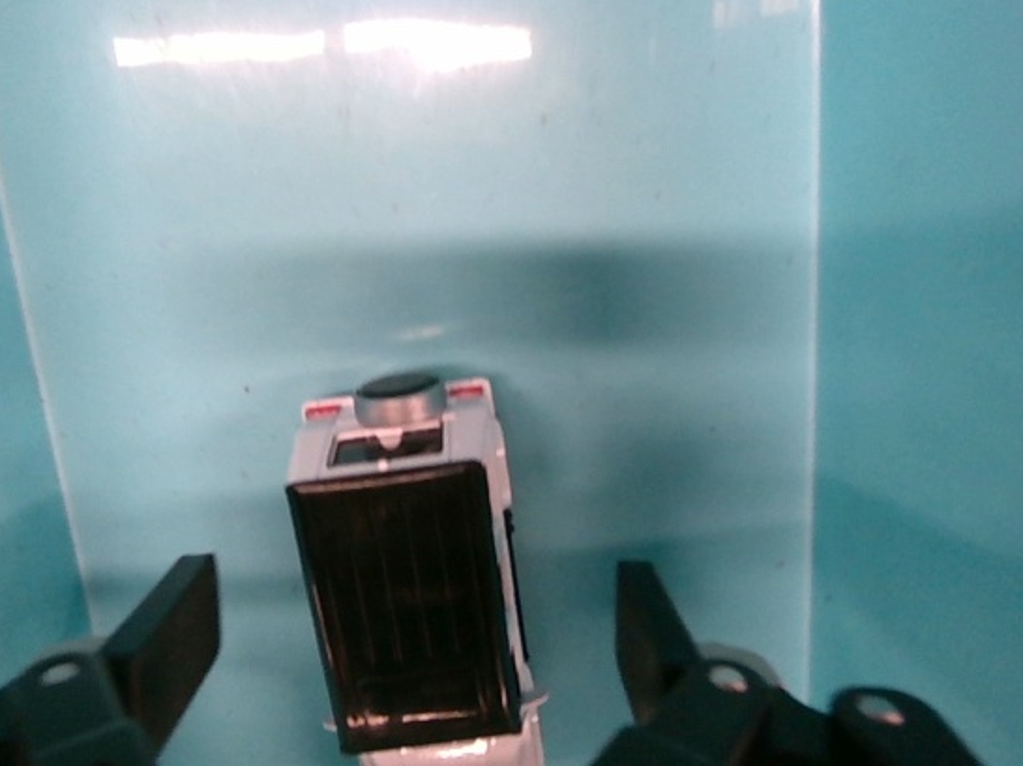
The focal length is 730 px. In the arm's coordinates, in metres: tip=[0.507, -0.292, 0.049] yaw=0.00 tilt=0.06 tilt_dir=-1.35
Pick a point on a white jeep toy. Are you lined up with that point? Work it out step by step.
White jeep toy: at (407, 598)
Where the gripper would land: (423, 583)
Gap right in the picture: about -0.003 m
Gap up in the picture: about -0.001 m
Picture right, in the arm's axes = (cos(yaw), sin(yaw)) = (cos(0.00), sin(0.00)) = (1.000, 0.000)
Picture up, in the arm's axes = (-sin(yaw), cos(yaw)) = (0.000, 1.000)
Move = gap right * picture right + gap up * picture up = -0.003 * (1.000, 0.000) + (-0.001) * (0.000, 1.000) = (-0.003, -0.001) m
Target = tip + move = (0.507, -0.292) + (-0.003, -0.001) = (0.504, -0.293) m
Length of the move = sqrt((-0.003)^2 + (-0.001)^2) = 0.003 m
Lined up (within 0.02 m)? 0.003 < 0.02, so yes
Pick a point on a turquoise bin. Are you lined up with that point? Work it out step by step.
Turquoise bin: at (917, 338)
Where the gripper would land: (423, 583)
Gap right in the picture: about 0.115 m
Gap up in the picture: about 0.052 m
Picture right, in the arm's axes = (cos(yaw), sin(yaw)) = (cos(0.00), sin(0.00)) = (1.000, 0.000)
Picture up, in the arm's axes = (-sin(yaw), cos(yaw)) = (0.000, 1.000)
Move = gap right * picture right + gap up * picture up = 0.115 * (1.000, 0.000) + 0.052 * (0.000, 1.000) = (0.115, 0.052) m
Target = tip + move = (0.507, -0.292) + (0.115, 0.052) = (0.622, -0.240) m
Length of the move = sqrt(0.115^2 + 0.052^2) = 0.126 m
Lined up (within 0.02 m)? 0.126 >= 0.02, so no
